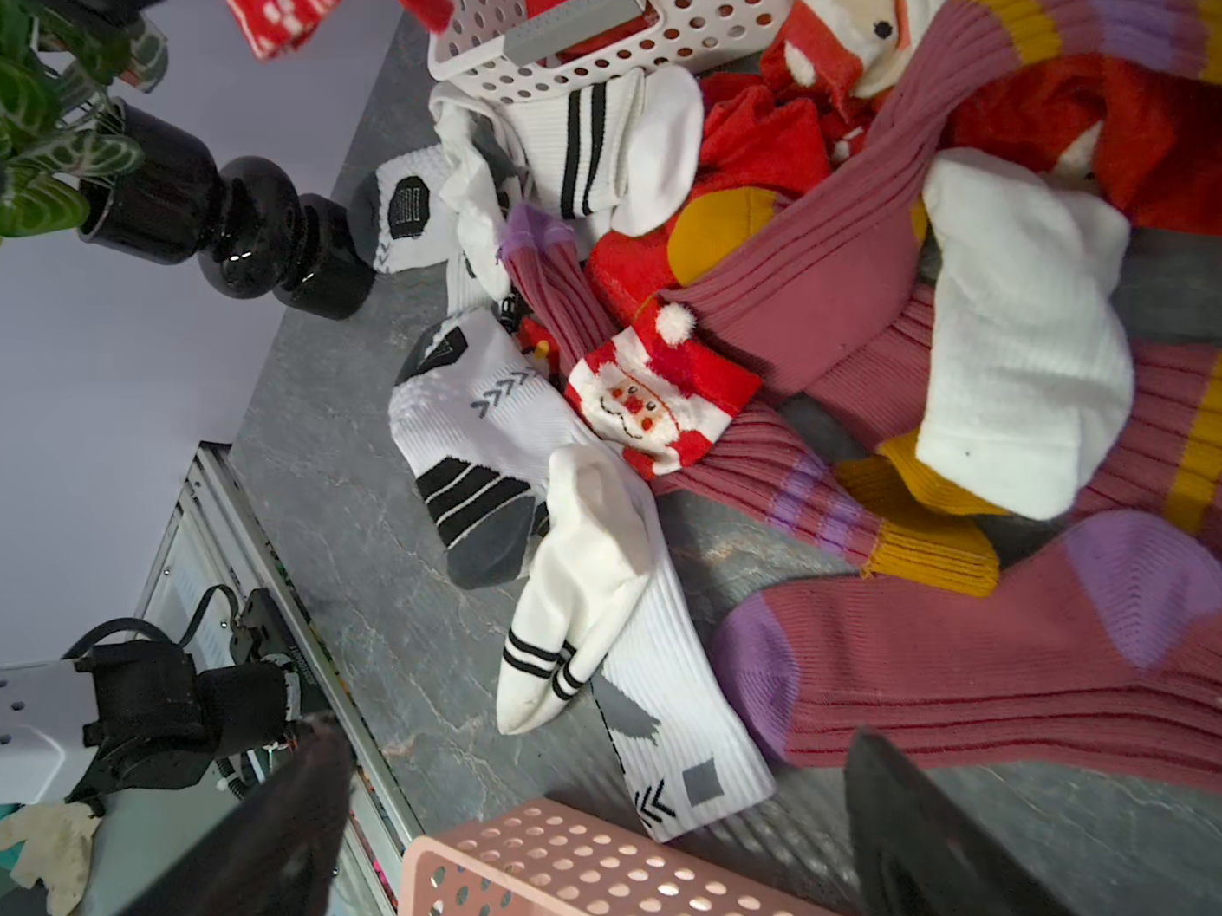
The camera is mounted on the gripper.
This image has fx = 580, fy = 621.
The camera is separated from the white sock @ column 1033, row 374 by 20.2 cm.
Judging from the image, the white sock @ column 1033, row 374 is about 11.0 cm long.
